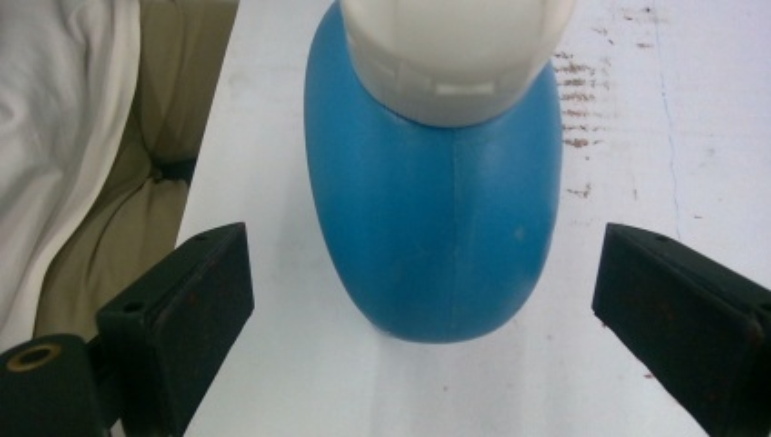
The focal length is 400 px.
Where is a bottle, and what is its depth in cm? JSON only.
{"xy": [435, 126], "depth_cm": 6.3}
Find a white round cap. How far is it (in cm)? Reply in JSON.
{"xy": [451, 55], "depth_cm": 5.1}
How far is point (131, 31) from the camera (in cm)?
37.7
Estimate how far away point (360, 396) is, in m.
0.212
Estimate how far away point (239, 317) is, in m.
0.088
